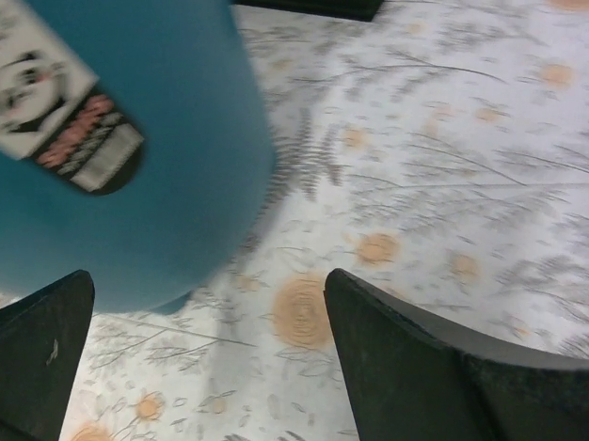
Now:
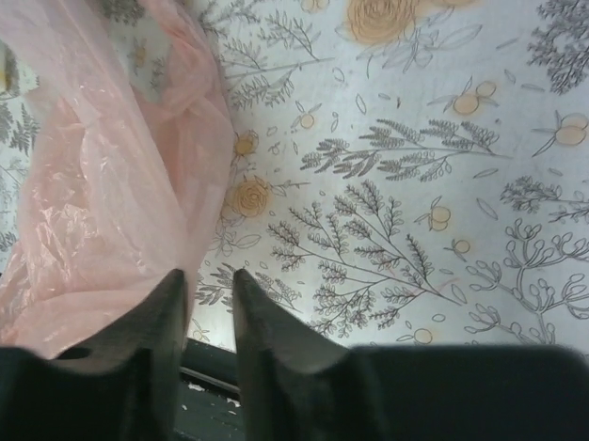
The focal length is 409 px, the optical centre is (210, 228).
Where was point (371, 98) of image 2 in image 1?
[285, 403]
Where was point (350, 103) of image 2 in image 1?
[263, 402]
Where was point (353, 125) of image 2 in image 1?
[263, 428]
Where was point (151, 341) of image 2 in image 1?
on the gripper
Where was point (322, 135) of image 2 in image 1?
[230, 428]
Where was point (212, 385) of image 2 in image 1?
out of view
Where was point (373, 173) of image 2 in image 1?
out of view
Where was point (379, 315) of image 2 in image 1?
out of view
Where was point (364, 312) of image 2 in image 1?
out of view
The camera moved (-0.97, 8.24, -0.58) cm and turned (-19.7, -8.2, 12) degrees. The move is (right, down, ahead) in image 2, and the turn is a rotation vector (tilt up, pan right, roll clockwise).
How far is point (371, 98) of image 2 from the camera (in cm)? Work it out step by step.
In image 1: (285, 403)
Lens distortion: small
Without the rotation = (285, 403) rotated by (19.7, 8.2, -12) degrees = (359, 233)
Parallax in y = 233 − 98 = 135 px
Pixels from centre = 233 − 228 = 5 px
Depth = (focal length × move down − pixels from centre × move ahead) / parallax = (409 × 8.24 − 5 × (-0.58)) / 135 = (3370.16 − (-2.9)) / 135 = 3373.06 / 135 = 25.0 cm
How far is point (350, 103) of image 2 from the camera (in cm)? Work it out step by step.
In image 1: (263, 402)
Lens distortion: small
Without the rotation = (263, 402) rotated by (19.7, 8.2, -12) degrees = (337, 236)
Parallax in y = 236 − 103 = 133 px
Pixels from centre = 236 − 228 = 8 px
Depth = (focal length × move down − pixels from centre × move ahead) / parallax = (409 × 8.24 − 8 × (-0.58)) / 133 = (3370.16 − (-4.64)) / 133 = 3374.8 / 133 = 25.4 cm
